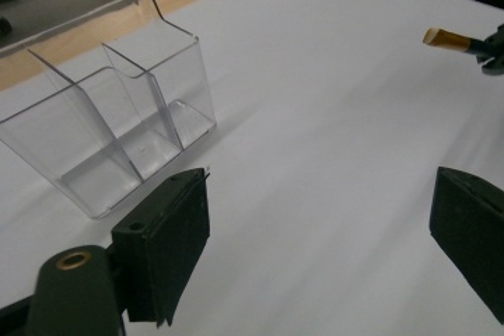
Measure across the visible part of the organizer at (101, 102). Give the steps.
Actual span ≈ 12.9 cm
Opposite edges: (22, 157), (180, 30)
Span in the image = sqrt((180 - 22)^2 + (157 - 30)^2) = 203 px
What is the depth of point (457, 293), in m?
0.199
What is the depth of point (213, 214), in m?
0.228
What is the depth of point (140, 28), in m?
0.226
